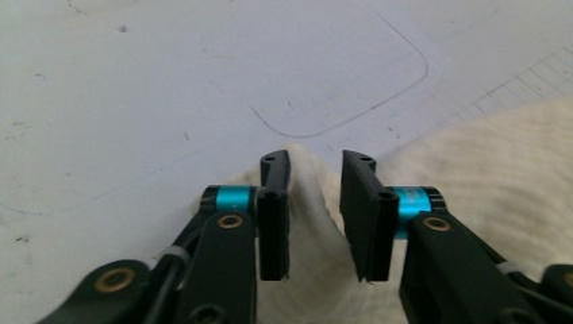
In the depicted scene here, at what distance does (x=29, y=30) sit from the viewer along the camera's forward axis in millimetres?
190

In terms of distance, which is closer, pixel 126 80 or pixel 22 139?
pixel 22 139

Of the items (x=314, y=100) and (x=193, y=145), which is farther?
(x=314, y=100)

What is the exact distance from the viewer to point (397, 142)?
0.182 metres

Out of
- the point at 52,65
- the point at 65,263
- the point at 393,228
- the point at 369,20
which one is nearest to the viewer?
the point at 393,228

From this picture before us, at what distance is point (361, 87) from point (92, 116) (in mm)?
167

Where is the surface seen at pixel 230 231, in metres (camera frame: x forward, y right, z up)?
(0.067, -0.013, -0.016)

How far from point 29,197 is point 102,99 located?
6.4 centimetres

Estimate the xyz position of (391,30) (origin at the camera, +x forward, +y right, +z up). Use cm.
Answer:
(23.9, 8.6, 10.8)

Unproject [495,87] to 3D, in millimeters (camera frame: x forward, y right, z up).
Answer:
(221, 158, 57)

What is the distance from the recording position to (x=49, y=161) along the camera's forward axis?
0.483 feet

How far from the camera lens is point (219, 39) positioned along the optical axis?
208mm

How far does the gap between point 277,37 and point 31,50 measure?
0.518ft

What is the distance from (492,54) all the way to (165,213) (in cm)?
27.4

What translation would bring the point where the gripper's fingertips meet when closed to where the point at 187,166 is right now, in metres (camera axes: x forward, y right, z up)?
(0.042, -0.062, 0.005)

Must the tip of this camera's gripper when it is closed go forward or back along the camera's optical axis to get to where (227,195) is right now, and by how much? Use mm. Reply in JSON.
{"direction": "back", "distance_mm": 31}

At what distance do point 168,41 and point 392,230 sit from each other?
7.61 inches

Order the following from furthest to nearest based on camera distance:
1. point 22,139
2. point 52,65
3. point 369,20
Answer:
point 369,20
point 52,65
point 22,139

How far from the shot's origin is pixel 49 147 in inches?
5.95

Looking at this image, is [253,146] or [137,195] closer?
[137,195]

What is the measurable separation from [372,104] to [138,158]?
0.479ft

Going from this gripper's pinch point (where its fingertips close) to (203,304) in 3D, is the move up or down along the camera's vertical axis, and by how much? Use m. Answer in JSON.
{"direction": "down", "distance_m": 0.016}

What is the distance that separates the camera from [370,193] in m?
0.081

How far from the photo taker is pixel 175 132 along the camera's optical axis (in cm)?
16.5

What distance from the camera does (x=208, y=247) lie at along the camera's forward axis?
0.201 feet

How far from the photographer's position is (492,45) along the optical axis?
247 millimetres

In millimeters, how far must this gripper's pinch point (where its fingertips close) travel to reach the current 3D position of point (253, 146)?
63
